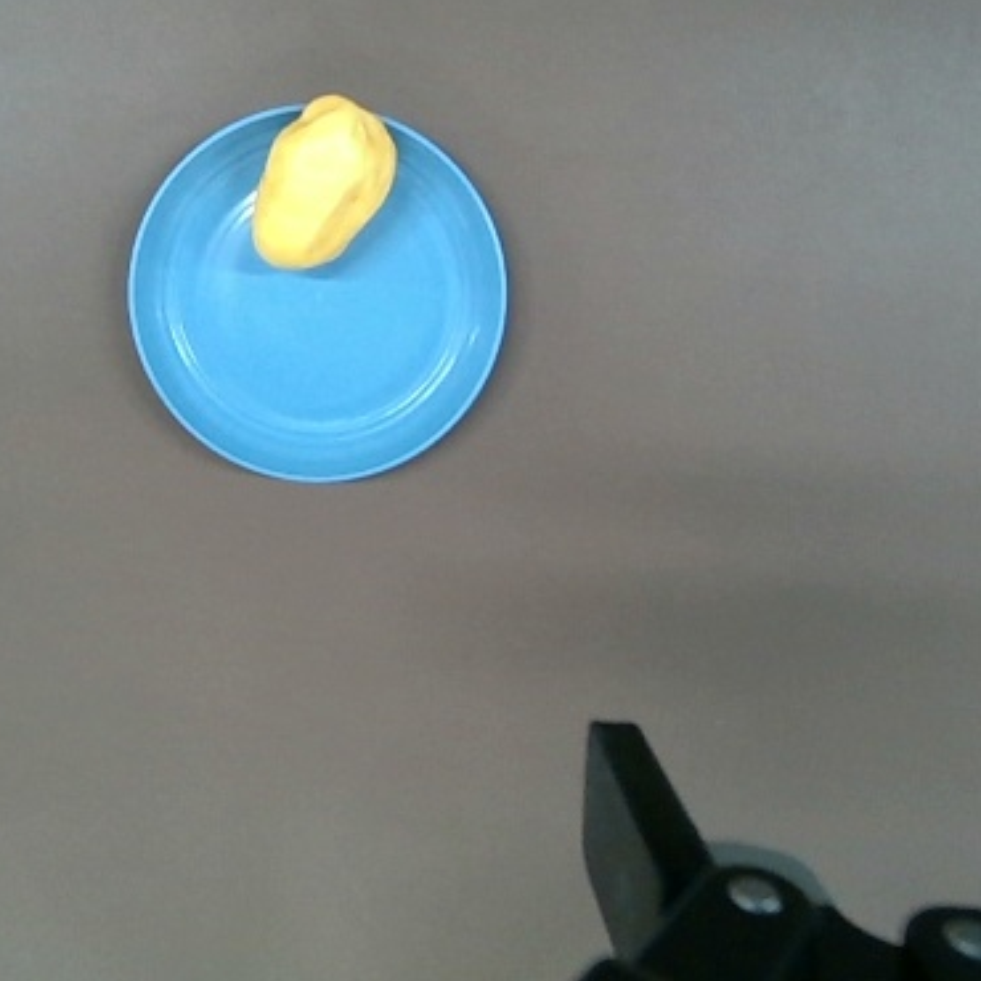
**Question:** Find the gripper-frame vertical offset from the pointing axis to the plate at <319, 353>.
[A] down 0.022 metres
[B] up 0.022 metres
**Answer:** B

**Question:** How far does the potato at <319, 184> sit from the gripper fingertips?
[A] 0.364 metres
[B] 0.236 metres
[C] 0.153 metres
[D] 0.562 metres
**Answer:** A

**Question:** Is the gripper going to be short of the plate at <319, 353> even after moving 0.5 metres in the direction it points?
[A] No
[B] Yes
**Answer:** A

